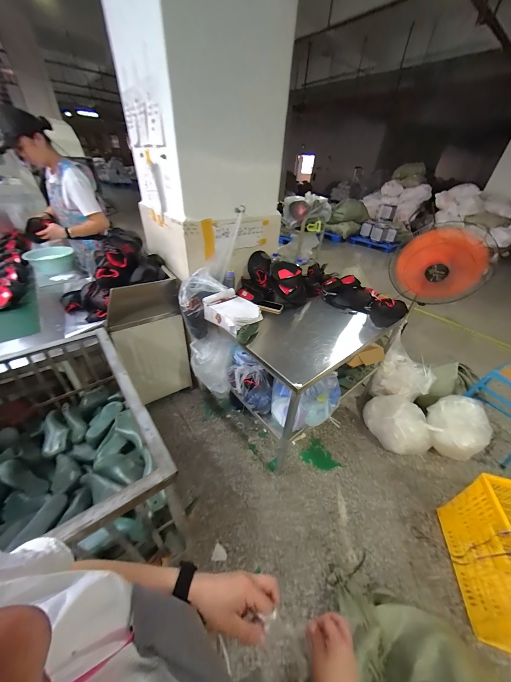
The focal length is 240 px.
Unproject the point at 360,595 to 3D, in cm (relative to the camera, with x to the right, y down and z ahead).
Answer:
(42.4, 102.3, 94.8)

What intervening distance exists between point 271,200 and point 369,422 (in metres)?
1.604

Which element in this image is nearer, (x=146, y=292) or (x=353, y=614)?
(x=353, y=614)

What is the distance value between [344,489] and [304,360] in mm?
867

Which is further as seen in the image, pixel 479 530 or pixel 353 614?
pixel 479 530

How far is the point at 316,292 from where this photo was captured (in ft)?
5.369

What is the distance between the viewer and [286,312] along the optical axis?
1.498m

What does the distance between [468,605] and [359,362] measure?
113.6 cm

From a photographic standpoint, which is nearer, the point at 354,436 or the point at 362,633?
the point at 362,633

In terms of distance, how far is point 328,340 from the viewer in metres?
1.165

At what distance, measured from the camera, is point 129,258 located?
122.7 cm

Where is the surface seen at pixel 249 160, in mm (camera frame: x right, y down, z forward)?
(-34, -979, 1275)

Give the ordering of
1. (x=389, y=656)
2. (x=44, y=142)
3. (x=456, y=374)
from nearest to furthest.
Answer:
(x=389, y=656) < (x=44, y=142) < (x=456, y=374)

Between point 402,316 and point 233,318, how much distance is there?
1.040m

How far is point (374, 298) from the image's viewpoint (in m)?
1.453

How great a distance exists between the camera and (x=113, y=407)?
1.081 m

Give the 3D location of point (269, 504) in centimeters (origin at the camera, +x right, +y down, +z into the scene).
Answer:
(7.6, 88.4, 127.7)

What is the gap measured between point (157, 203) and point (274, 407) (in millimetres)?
1301

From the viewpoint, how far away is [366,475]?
4.722 ft

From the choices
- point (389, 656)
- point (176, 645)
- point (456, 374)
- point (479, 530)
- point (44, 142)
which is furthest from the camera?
point (456, 374)

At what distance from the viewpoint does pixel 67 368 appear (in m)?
1.152

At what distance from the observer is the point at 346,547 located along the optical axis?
1.150 m

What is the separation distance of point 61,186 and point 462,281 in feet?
8.331
